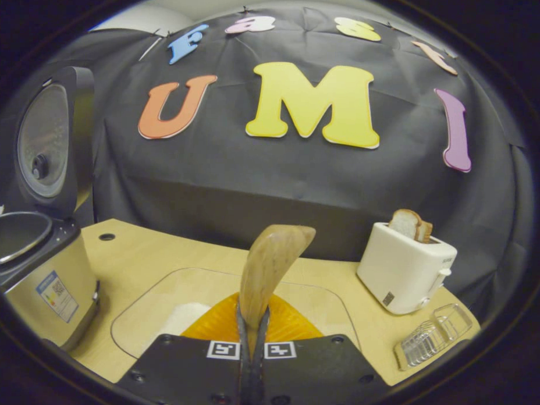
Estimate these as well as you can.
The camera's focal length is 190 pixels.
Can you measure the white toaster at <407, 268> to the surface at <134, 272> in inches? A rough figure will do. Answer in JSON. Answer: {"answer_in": 21}
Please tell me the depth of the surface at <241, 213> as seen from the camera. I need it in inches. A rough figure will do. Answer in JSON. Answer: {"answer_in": 23}
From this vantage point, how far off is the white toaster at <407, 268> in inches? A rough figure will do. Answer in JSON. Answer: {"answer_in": 11}
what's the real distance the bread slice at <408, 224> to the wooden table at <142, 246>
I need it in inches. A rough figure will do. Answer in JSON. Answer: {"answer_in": 27}
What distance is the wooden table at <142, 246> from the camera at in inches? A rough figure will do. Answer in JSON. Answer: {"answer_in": 17}
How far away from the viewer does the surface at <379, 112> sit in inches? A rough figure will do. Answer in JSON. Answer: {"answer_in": 17}
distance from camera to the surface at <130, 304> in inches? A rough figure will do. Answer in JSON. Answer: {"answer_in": 8}
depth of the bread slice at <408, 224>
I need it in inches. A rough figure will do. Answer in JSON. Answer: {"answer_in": 13}
